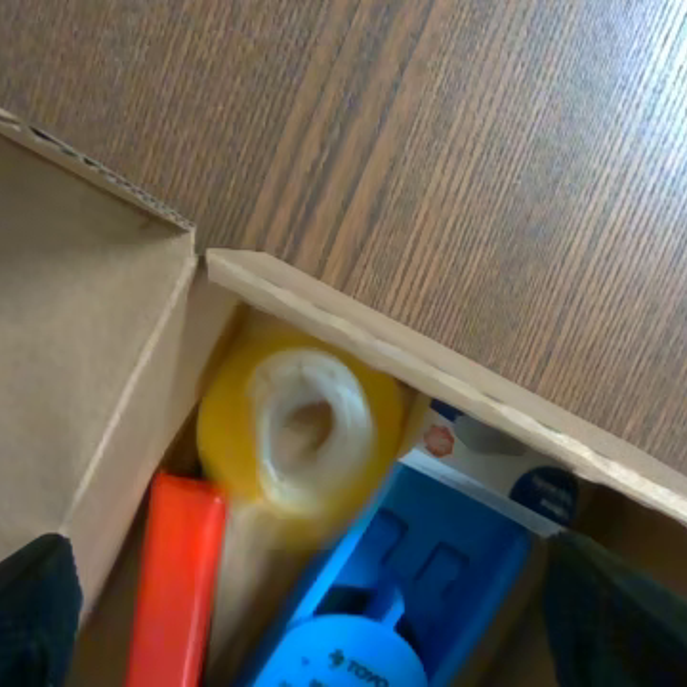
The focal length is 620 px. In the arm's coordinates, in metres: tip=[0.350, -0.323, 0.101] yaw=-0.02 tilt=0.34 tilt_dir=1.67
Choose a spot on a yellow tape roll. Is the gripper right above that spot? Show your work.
Yellow tape roll: at (298, 424)
Where the gripper would land: (328, 419)
Gap right in the picture ~ -0.009 m
Gap up in the picture ~ -0.003 m
Picture right, in the arm's axes = (cos(yaw), sin(yaw)) = (cos(-0.02), sin(-0.02)) = (1.000, -0.020)
Picture up, in the arm's axes = (-sin(yaw), cos(yaw)) = (0.020, 1.000)
Move = gap right * picture right + gap up * picture up = -0.009 * (1.000, -0.020) + (-0.003) * (0.020, 1.000) = (-0.009, -0.003) m
Target = tip + move = (0.350, -0.323) + (-0.009, -0.003) = (0.341, -0.326) m
Length of the move = sqrt((-0.009)**2 + (-0.003)**2) = 0.009 m
Lined up (within 0.02 m)? 0.009 < 0.02, so yes
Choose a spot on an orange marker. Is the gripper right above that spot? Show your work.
Orange marker: at (174, 582)
Where the gripper would land: (328, 419)
Gap right in the picture ~ -0.043 m
Gap up in the picture ~ -0.044 m
Picture right, in the arm's axes = (cos(yaw), sin(yaw)) = (cos(-0.02), sin(-0.02)) = (1.000, -0.020)
Picture up, in the arm's axes = (-sin(yaw), cos(yaw)) = (0.020, 1.000)
Move = gap right * picture right + gap up * picture up = -0.043 * (1.000, -0.020) + (-0.044) * (0.020, 1.000) = (-0.044, -0.043) m
Target = tip + move = (0.350, -0.323) + (-0.044, -0.043) = (0.306, -0.366) m
Length of the move = sqrt((-0.044)**2 + (-0.043)**2) = 0.062 m
Lined up (within 0.02 m)? 0.062 >= 0.02, so no
